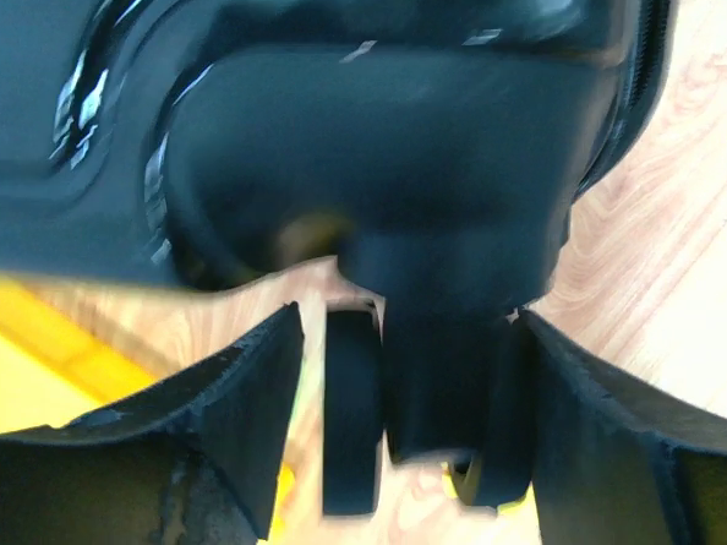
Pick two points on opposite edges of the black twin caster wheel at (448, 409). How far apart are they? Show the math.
Actual size ≈ 4.4 cm
Endpoints: (324, 409), (533, 409)
Size in the image = 533 - 324 = 209 px
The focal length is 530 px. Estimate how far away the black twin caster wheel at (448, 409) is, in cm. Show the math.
Distance = focal length · actual size / size in the image = 530 · 4.4 / 209 = 11.2 cm
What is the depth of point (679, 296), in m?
0.286
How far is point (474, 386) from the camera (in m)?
0.104
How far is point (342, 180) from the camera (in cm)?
8.5
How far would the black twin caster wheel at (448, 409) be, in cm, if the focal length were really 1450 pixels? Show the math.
Distance = focal length · actual size / size in the image = 1450 · 4.4 / 209 = 30.5 cm
